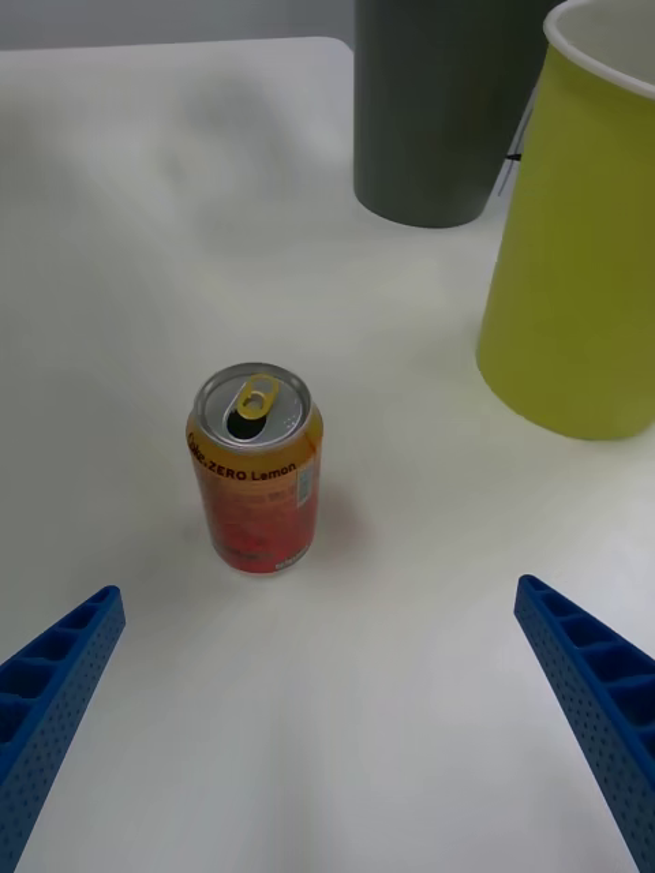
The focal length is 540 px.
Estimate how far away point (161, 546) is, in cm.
33.2
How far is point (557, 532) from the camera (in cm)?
35.9
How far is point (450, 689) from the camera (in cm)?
29.3
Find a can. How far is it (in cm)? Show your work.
Location: (255, 450)
Edges: (194, 467), (318, 467)
Apparent span = 318 - 194 = 124 px
True span ≈ 5.9 cm
Distance from the camera = focal length · true span / apparent span = 540 · 5.9 / 124 = 25.7 cm
